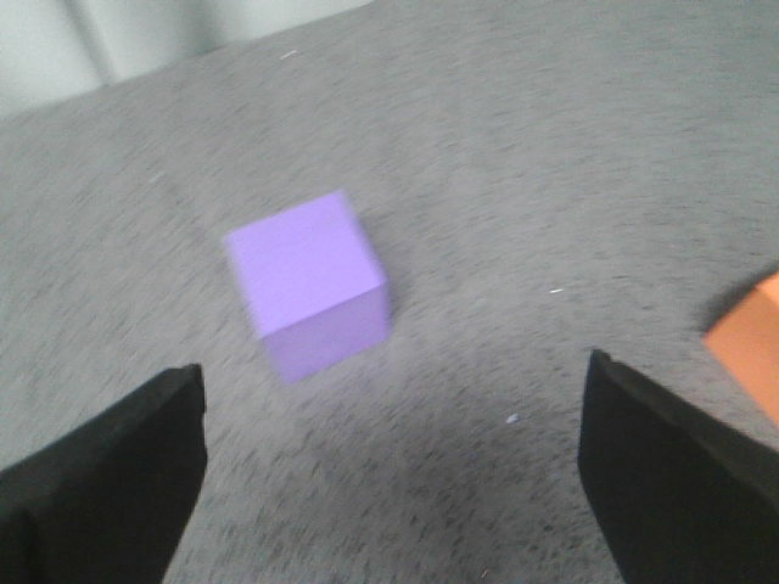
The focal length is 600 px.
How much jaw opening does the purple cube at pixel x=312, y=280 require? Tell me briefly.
Approximately 0.064 meters.
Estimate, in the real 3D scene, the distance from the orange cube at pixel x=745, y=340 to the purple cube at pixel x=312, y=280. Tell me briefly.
Around 0.209 meters.
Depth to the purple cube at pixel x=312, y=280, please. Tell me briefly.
0.280 meters.
